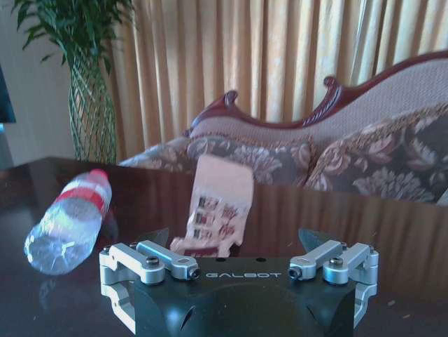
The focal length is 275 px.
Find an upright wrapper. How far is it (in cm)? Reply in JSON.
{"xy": [218, 212], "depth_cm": 32.0}
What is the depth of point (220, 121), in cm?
168.0
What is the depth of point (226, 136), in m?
1.53
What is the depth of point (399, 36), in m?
1.73
